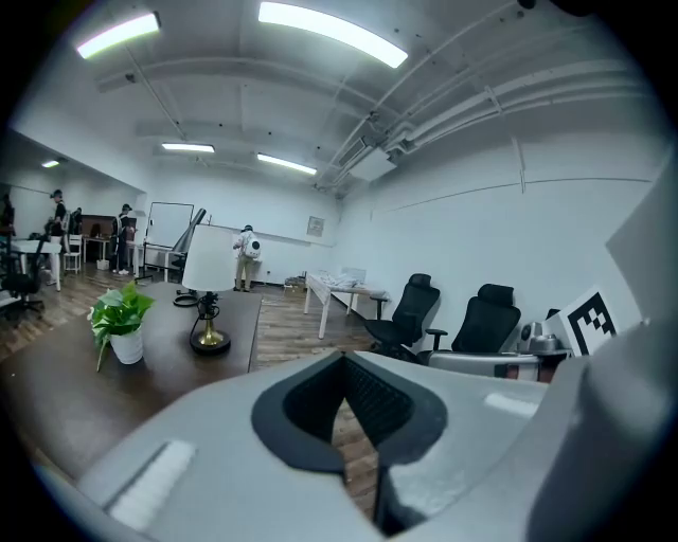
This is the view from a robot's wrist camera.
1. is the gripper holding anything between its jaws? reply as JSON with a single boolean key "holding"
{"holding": false}
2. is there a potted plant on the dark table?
Yes, in a white pot
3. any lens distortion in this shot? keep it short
Yes, strong fisheye distortion with dark corners
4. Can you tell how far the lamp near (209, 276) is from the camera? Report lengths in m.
about 0.34 m
